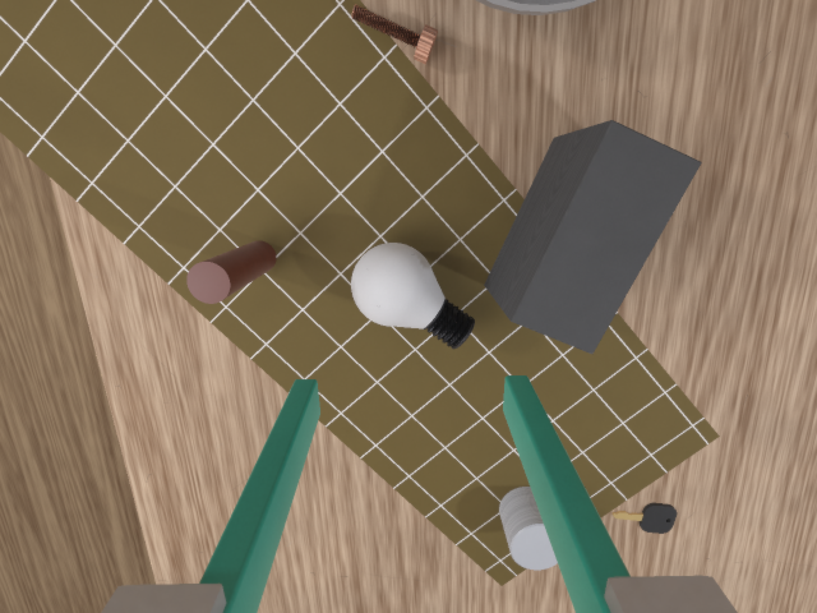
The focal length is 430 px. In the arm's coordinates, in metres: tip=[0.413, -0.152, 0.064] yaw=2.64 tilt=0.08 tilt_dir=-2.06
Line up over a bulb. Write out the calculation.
Bulb: at (406, 294)
Going straight down, the gripper lands at: (409, 305)
Offset right in the image ~ -0.002 m
Offset up in the image ~ 0.008 m
Image right, in the arm's axes = (cos(yaw), sin(yaw)) = (cos(2.64), sin(2.64)) = (-0.877, 0.481)
Image up, in the arm's axes = (-sin(yaw), cos(yaw)) = (-0.481, -0.877)
Move = offset right * image right + offset up * image up = -0.002 * (-0.877, 0.481) + 0.008 * (-0.481, -0.877) = (-0.002, -0.008) m
New position = tip + move = (0.413, -0.152) + (-0.002, -0.008) = (0.411, -0.160) m
Distance to move = sqrt((-0.002)**2 + (-0.008)**2) = 0.008 m
Lined up already (within 0.02 m)? 0.008 < 0.02, so yes
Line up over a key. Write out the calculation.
Key: at (652, 517)
Going straight down, the gripper lands at: (409, 305)
Offset right in the image ~ 0.200 m
Offset up in the image ~ -0.202 m
Image right, in the arm's axes = (cos(yaw), sin(yaw)) = (cos(2.64), sin(2.64)) = (-0.877, 0.481)
Image up, in the arm's axes = (-sin(yaw), cos(yaw)) = (-0.481, -0.877)
Move = offset right * image right + offset up * image up = 0.200 * (-0.877, 0.481) + (-0.202) * (-0.481, -0.877) = (-0.078, 0.273) m
New position = tip + move = (0.413, -0.152) + (-0.078, 0.273) = (0.335, 0.121) m
Distance to move = sqrt((-0.078)**2 + 0.273**2) = 0.284 m
Lined up already (within 0.02 m)? 0.284 >= 0.02, so no
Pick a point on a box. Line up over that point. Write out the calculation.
Box: at (587, 230)
Going straight down, the gripper lands at: (409, 305)
Offset right in the image ~ 0.088 m
Offset up in the image ~ 0.047 m
Image right, in the arm's axes = (cos(yaw), sin(yaw)) = (cos(2.64), sin(2.64)) = (-0.877, 0.481)
Image up, in the arm's axes = (-sin(yaw), cos(yaw)) = (-0.481, -0.877)
Move = offset right * image right + offset up * image up = 0.088 * (-0.877, 0.481) + 0.047 * (-0.481, -0.877) = (-0.100, 0.001) m
New position = tip + move = (0.413, -0.152) + (-0.100, 0.001) = (0.313, -0.151) m
Distance to move = sqrt((-0.100)**2 + 0.001**2) = 0.100 m
Lined up already (within 0.02 m)? 0.100 >= 0.02, so no
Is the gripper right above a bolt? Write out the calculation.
Bolt: at (398, 32)
Going straight down, the gripper lands at: (409, 305)
Offset right in the image ~ -0.004 m
Offset up in the image ~ 0.156 m
Image right, in the arm's axes = (cos(yaw), sin(yaw)) = (cos(2.64), sin(2.64)) = (-0.877, 0.481)
Image up, in the arm's axes = (-sin(yaw), cos(yaw)) = (-0.481, -0.877)
Move = offset right * image right + offset up * image up = -0.004 * (-0.877, 0.481) + 0.156 * (-0.481, -0.877) = (-0.072, -0.139) m
New position = tip + move = (0.413, -0.152) + (-0.072, -0.139) = (0.341, -0.291) m
Distance to move = sqrt((-0.072)**2 + (-0.139)**2) = 0.157 m
Lined up (within 0.02 m)? 0.157 >= 0.02, so no
